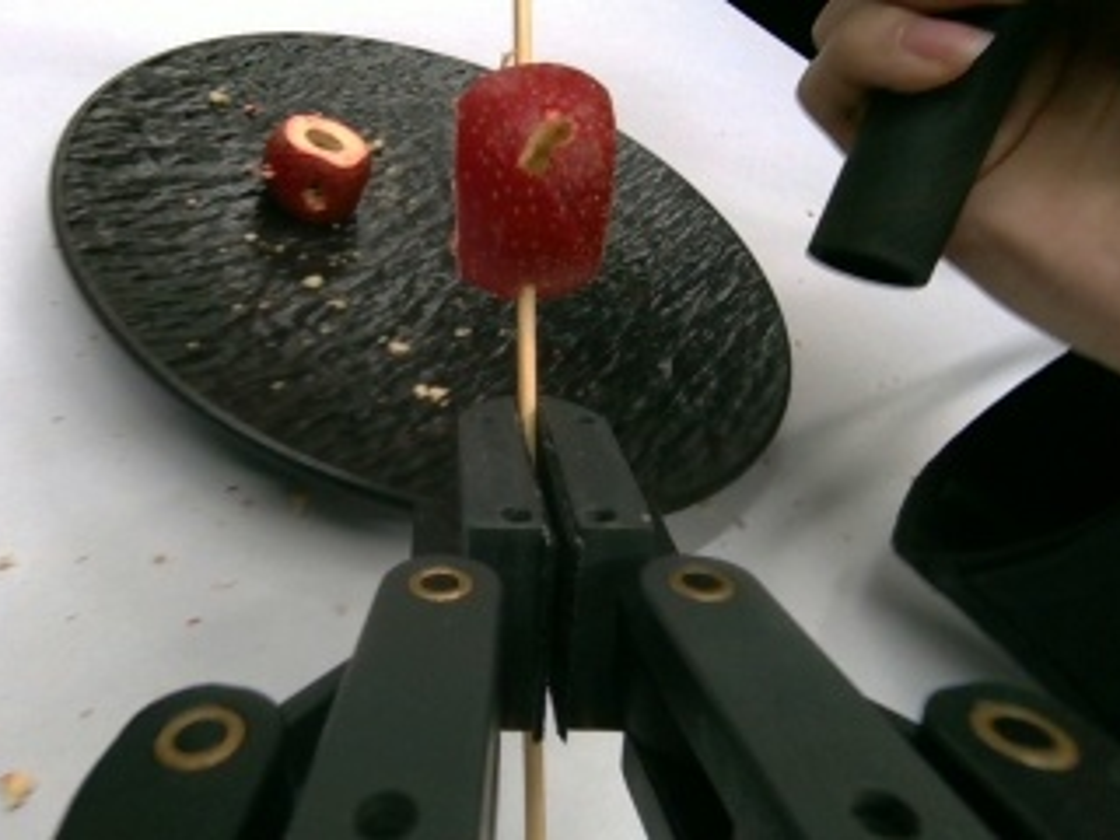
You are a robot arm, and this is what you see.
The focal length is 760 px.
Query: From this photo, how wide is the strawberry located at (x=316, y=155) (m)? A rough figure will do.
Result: 0.03 m.
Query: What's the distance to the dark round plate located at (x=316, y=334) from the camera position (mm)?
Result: 186 mm.
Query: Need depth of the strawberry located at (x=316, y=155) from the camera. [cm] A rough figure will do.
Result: 20 cm.
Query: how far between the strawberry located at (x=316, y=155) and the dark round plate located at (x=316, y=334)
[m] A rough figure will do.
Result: 0.05 m.
